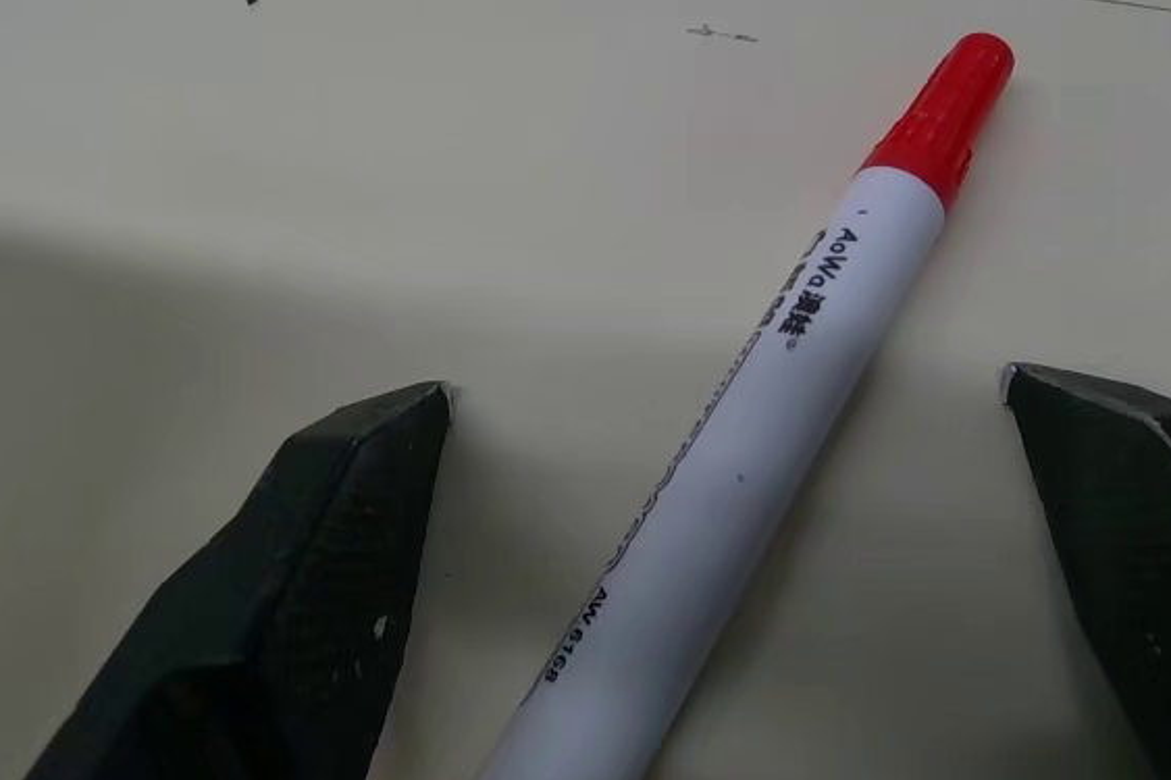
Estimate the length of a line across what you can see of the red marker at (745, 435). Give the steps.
Actual span ~ 1.3 cm
Opposite edges: (705, 412), (808, 471)
Apparent span = sqrt((808 - 705)**2 + (471 - 412)**2) = 119 px
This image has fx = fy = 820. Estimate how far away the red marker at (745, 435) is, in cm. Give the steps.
Distance from the camera = focal length * actual span / apparent span = 820 * 1.3 / 119 = 9.0 cm
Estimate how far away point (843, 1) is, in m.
0.136
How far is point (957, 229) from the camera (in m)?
0.113
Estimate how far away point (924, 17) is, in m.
0.133
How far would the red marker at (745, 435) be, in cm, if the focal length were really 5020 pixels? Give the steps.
Distance from the camera = focal length * actual span / apparent span = 5020 * 1.3 / 119 = 54.8 cm
